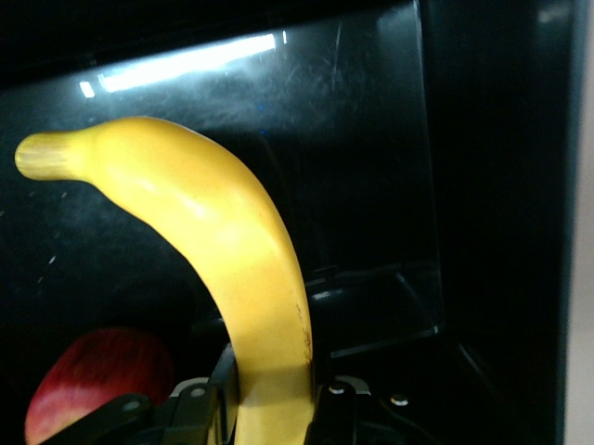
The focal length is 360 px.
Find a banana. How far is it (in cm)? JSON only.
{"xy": [163, 171], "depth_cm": 12.3}
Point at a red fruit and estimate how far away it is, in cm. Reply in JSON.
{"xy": [112, 362], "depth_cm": 18.6}
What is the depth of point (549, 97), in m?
0.119
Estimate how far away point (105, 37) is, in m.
0.166
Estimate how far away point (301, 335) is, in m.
0.138
